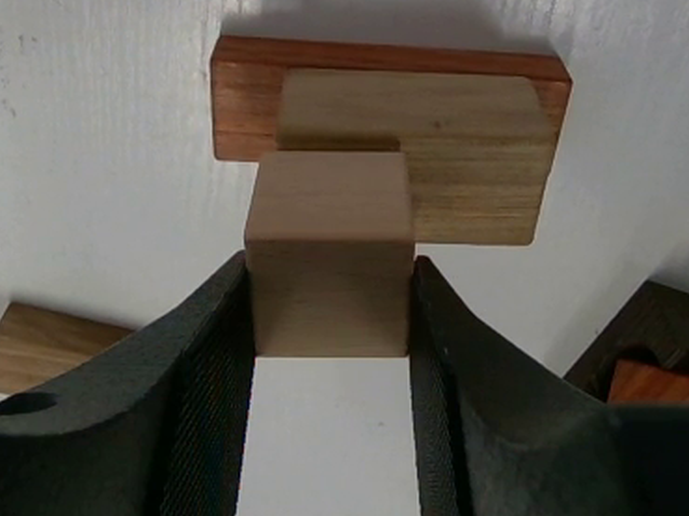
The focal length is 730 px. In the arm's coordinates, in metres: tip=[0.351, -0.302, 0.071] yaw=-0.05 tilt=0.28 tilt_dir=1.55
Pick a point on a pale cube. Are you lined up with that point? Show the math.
Pale cube: pixel (330, 271)
Spot straight below the gripper: (333, 268)
Offset right in the picture ≈ 0.000 m
Offset up in the picture ≈ 0.013 m
Picture right, in the arm's axes = (cos(yaw), sin(yaw)) = (cos(-0.05), sin(-0.05)) = (0.999, -0.050)
Picture up, in the arm's axes = (-sin(yaw), cos(yaw)) = (0.050, 0.999)
Move = offset right * picture right + offset up * picture up = 0.000 * (0.999, -0.050) + 0.013 * (0.050, 0.999) = (0.001, 0.013) m
Goal = tip + move = (0.351, -0.302) + (0.001, 0.013) = (0.352, -0.289) m
Distance to move = sqrt(0.001^2 + 0.013^2) = 0.013 m
Lined up (within 0.02 m)? 0.013 < 0.02, so yes
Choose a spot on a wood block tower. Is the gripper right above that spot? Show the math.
Wood block tower: pixel (393, 73)
Spot straight below the gripper: (333, 268)
Offset right in the picture ≈ 0.012 m
Offset up in the picture ≈ 0.022 m
Picture right, in the arm's axes = (cos(yaw), sin(yaw)) = (cos(-0.05), sin(-0.05)) = (0.999, -0.050)
Picture up, in the arm's axes = (-sin(yaw), cos(yaw)) = (0.050, 0.999)
Move = offset right * picture right + offset up * picture up = 0.012 * (0.999, -0.050) + 0.022 * (0.050, 0.999) = (0.013, 0.021) m
Goal = tip + move = (0.351, -0.302) + (0.013, 0.021) = (0.364, -0.281) m
Distance to move = sqrt(0.013^2 + 0.021^2) = 0.025 m
Lined up (within 0.02 m)? 0.025 >= 0.02, so no
